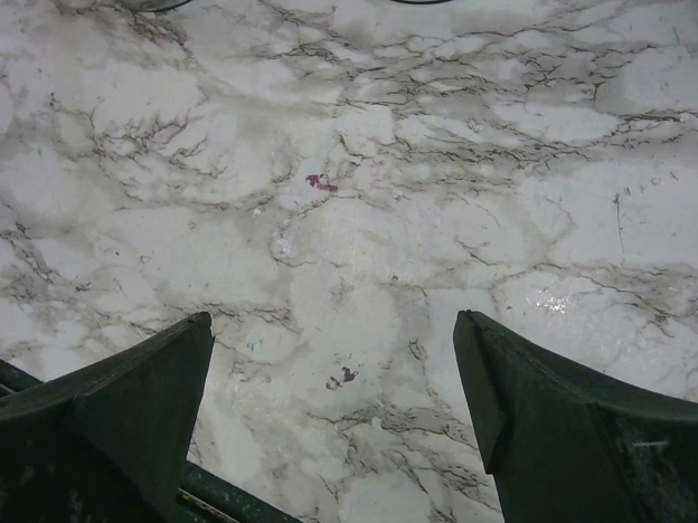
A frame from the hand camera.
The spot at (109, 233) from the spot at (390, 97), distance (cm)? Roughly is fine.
24cm
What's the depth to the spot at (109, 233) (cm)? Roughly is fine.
34cm
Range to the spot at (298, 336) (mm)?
290mm
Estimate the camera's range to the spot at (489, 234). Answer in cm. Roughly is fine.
28cm
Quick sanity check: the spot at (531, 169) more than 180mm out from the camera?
yep
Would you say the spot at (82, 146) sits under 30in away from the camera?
yep
